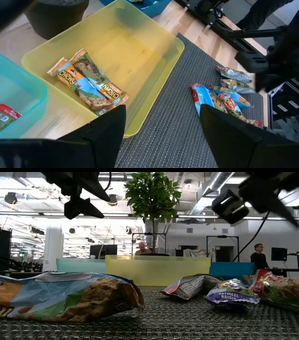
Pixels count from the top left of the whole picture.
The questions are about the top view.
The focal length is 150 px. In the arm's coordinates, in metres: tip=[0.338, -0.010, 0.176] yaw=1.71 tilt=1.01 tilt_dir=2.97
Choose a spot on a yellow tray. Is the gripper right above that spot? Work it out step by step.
Yellow tray: pixel (154, 46)
Going straight down, the gripper lands at: (108, 152)
Error right in the picture ≈ 0.073 m
Error up in the picture ≈ 0.256 m
Picture right, in the arm's axes = (cos(yaw), sin(yaw)) = (cos(1.71), sin(1.71)) = (-0.139, 0.990)
Picture up, in the arm's axes = (-sin(yaw), cos(yaw)) = (-0.990, -0.139)
Move = error right · picture right + error up · picture up = 0.073 · (-0.139, 0.990) + 0.256 · (-0.990, -0.139) = (-0.264, 0.037) m
New position = tip + move = (0.338, -0.010) + (-0.264, 0.037) = (0.074, 0.027) m
Length of the move = √((-0.264)² + 0.037²) = 0.267 m
Lined up (within 0.02 m)? 0.267 ≥ 0.02, so no
